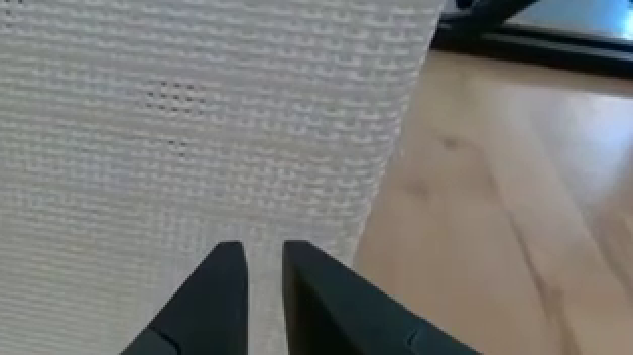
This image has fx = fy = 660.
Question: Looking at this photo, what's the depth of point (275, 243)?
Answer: Roughly 7.8in.

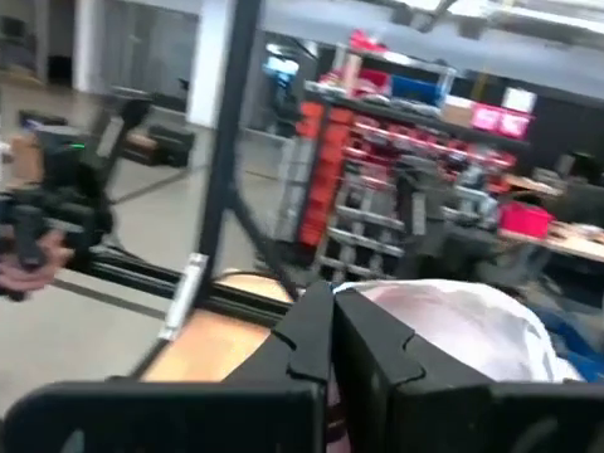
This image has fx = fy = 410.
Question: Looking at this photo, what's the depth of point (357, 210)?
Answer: Roughly 89.6in.

